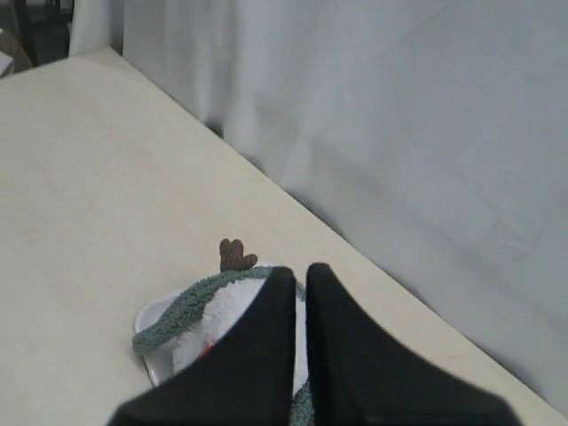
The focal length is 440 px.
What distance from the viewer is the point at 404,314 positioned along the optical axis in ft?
2.010

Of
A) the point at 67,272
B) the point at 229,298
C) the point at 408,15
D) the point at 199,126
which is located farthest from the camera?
the point at 199,126

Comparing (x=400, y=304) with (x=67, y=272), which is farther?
(x=400, y=304)

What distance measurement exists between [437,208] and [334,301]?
48.8 centimetres

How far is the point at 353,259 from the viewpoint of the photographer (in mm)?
650

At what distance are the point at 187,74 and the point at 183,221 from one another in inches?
10.08

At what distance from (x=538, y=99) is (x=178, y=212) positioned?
45.3cm

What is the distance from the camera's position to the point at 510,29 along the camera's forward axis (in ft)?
1.335

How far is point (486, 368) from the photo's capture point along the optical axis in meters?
0.593

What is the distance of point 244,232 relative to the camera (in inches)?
24.64

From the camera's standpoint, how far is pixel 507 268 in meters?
0.528

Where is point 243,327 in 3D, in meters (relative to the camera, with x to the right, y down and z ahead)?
(-0.007, 0.025, 0.083)

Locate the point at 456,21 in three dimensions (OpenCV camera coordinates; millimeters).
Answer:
(169, -169, 430)

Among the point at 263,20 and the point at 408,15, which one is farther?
the point at 263,20

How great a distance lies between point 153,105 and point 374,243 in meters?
0.431

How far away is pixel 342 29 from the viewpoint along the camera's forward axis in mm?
507

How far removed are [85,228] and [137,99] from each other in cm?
26.9

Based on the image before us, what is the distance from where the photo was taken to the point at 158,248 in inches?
22.60

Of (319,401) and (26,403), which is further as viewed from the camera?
(26,403)

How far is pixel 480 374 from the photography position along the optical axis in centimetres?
58.5

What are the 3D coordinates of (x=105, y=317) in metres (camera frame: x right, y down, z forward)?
(-0.202, 0.138, 0.501)

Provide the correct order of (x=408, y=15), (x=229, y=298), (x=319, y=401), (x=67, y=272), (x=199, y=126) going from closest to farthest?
1. (x=319, y=401)
2. (x=229, y=298)
3. (x=408, y=15)
4. (x=67, y=272)
5. (x=199, y=126)

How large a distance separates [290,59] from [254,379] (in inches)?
21.59
